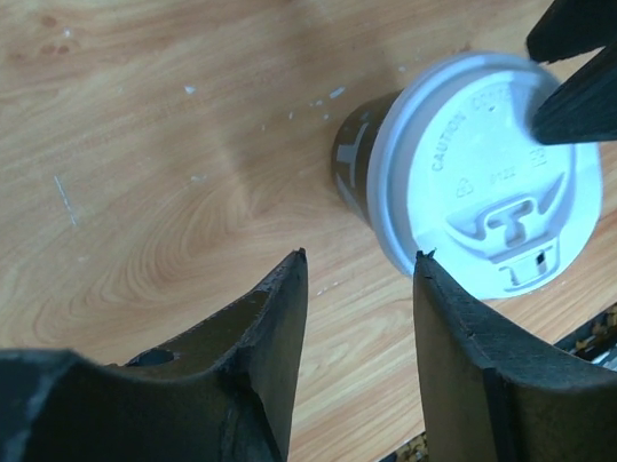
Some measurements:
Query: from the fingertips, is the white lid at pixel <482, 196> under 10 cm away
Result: Yep.
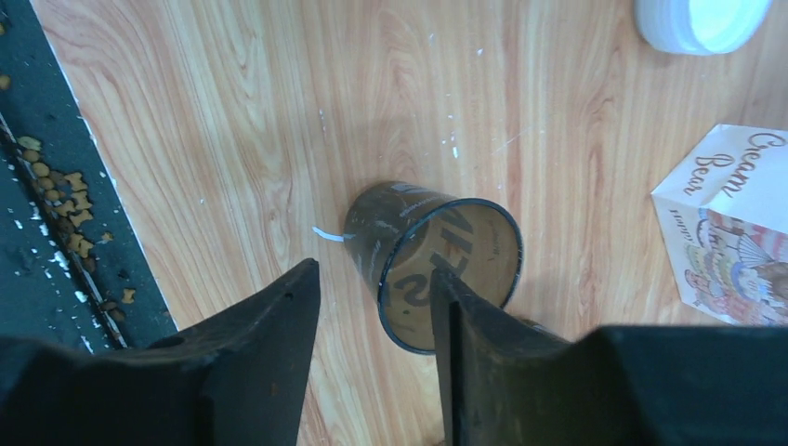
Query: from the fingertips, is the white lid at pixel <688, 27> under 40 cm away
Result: Yep.
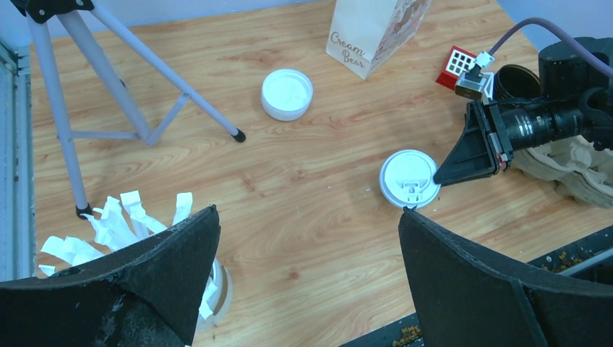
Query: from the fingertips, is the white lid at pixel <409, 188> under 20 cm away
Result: Nope.
